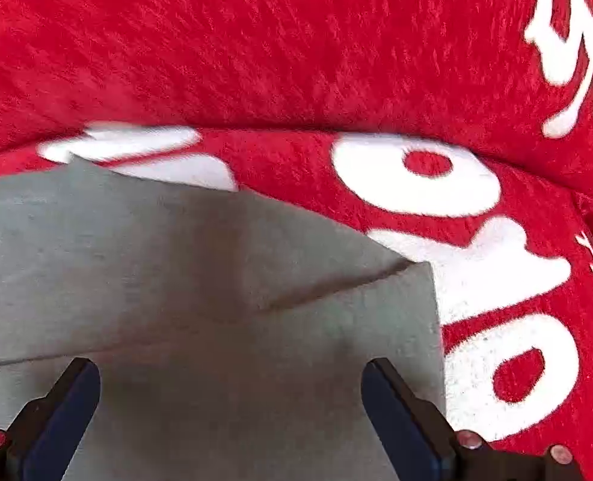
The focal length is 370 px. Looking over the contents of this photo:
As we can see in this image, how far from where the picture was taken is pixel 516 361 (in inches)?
6.37

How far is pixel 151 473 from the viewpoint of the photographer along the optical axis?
105 mm

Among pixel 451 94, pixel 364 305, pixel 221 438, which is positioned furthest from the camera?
pixel 451 94

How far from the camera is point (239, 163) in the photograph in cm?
19.6

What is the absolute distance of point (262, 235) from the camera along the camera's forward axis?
0.166m

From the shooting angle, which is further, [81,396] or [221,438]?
[221,438]

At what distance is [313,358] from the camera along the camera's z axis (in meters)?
0.139

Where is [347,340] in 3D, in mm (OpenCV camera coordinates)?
(21, 40, 145)

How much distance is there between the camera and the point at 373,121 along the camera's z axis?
0.204 m

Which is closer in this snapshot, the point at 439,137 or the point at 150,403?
the point at 150,403

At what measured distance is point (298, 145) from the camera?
0.203m

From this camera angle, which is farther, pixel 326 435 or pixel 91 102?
pixel 91 102

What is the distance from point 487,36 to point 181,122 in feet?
0.579

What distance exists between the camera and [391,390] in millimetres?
95

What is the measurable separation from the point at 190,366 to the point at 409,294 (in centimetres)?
9.8

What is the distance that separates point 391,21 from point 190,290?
0.152m

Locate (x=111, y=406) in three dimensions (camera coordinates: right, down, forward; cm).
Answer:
(-6.7, 6.2, 11.5)

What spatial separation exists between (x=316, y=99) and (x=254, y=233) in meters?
0.081

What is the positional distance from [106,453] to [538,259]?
261mm

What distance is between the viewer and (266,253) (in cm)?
16.1

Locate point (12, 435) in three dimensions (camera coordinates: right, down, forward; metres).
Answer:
(-0.062, 0.044, 0.056)

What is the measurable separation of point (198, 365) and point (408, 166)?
0.519 feet

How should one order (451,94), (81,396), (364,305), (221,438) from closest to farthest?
(81,396) → (221,438) → (364,305) → (451,94)
